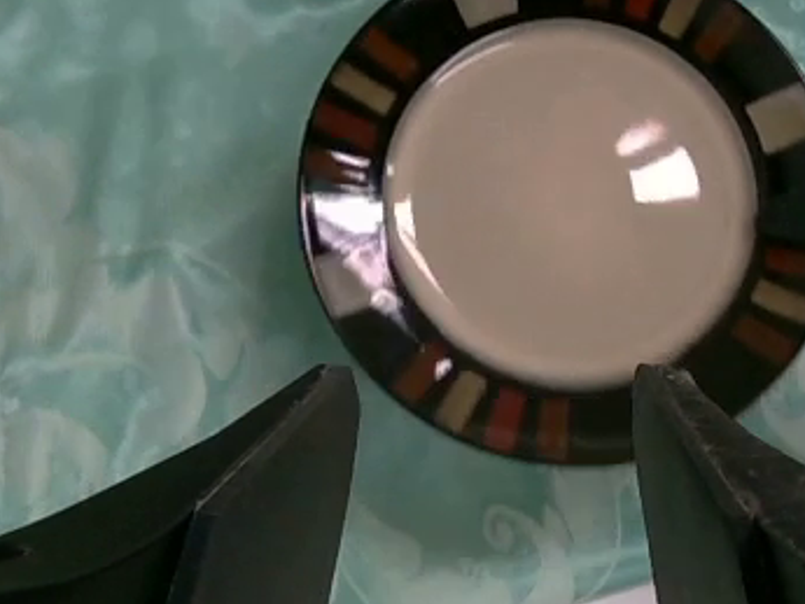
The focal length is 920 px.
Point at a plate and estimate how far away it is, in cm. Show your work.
Location: (551, 138)
Opposite edges: (303, 217), (769, 191)
Size in the image = sqrt((769 - 303)^2 + (217 - 191)^2) = 467 px
Physical size: about 19.4 cm
Depth = focal length * physical size / size in the image = 920 * 19.4 / 467 = 38.2 cm
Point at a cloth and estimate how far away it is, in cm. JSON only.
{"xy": [110, 80], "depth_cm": 43.4}
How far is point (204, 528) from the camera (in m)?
0.083
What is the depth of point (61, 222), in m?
0.407
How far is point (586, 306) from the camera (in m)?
0.374
